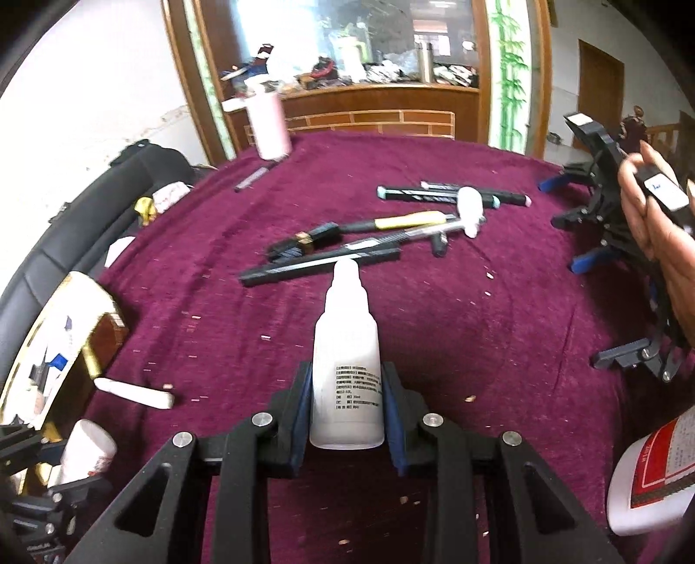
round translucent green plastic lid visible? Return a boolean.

false

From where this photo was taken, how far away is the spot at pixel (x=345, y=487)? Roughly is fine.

12 cm or so.

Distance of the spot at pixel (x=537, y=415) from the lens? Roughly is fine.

Estimated at 13 cm.

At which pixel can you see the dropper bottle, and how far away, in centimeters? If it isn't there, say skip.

(x=345, y=360), 10 cm

